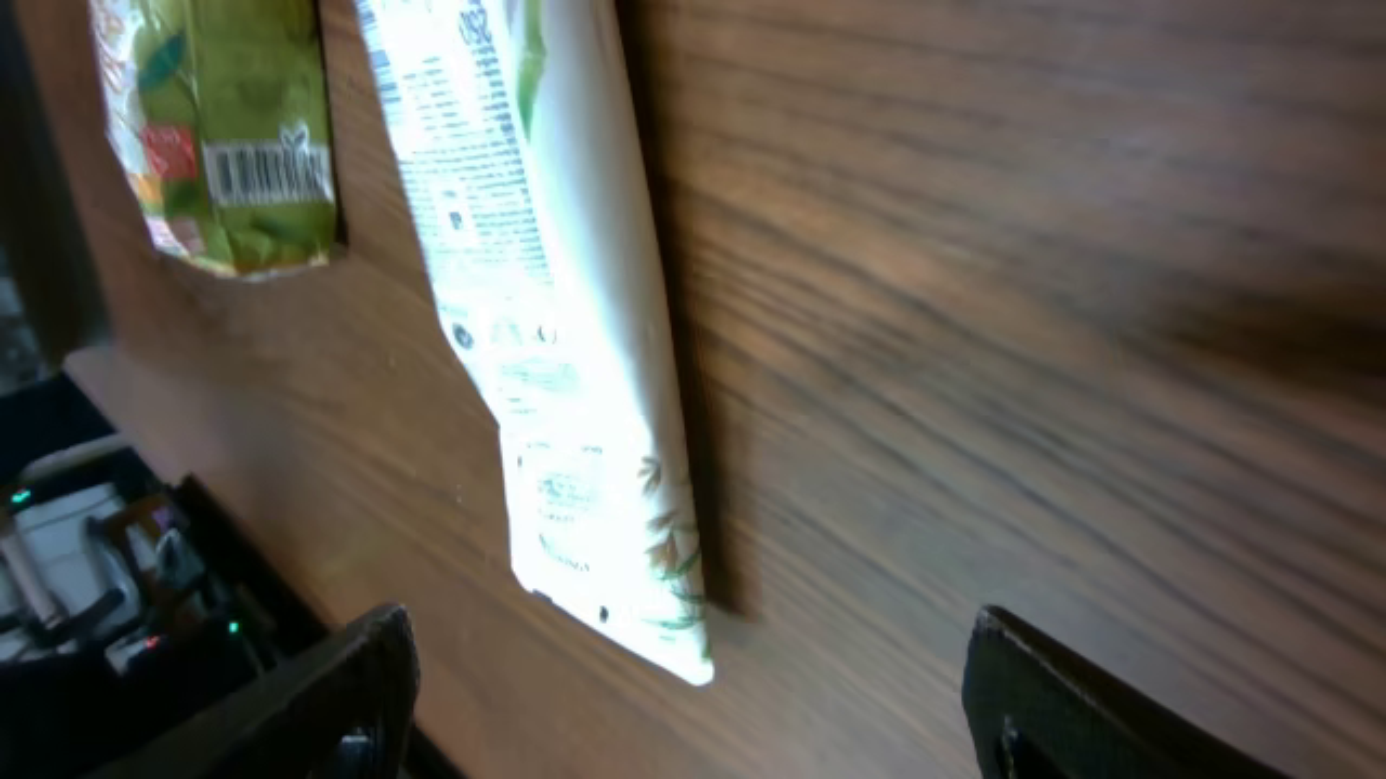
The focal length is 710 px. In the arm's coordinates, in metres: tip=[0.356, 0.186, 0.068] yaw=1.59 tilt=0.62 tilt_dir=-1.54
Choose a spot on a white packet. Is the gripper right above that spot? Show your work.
White packet: pixel (503, 87)
Spot straight below the gripper: (888, 433)
Error right in the picture ≈ -0.077 m
Error up in the picture ≈ 0.067 m
Picture right, in the arm's axes = (cos(yaw), sin(yaw)) = (cos(1.59), sin(1.59)) = (-0.019, 1.000)
Picture up, in the arm's axes = (-sin(yaw), cos(yaw)) = (-1.000, -0.019)
Move = error right × picture right + error up × picture up = -0.077 × (-0.019, 1.000) + 0.067 × (-1.000, -0.019) = (-0.066, -0.078) m
Goal = tip + move = (0.356, 0.186) + (-0.066, -0.078) = (0.290, 0.108) m
Distance to move = √((-0.066)² + (-0.078)²) = 0.102 m
Lined up (within 0.02 m)? 0.102 ≥ 0.02, so no
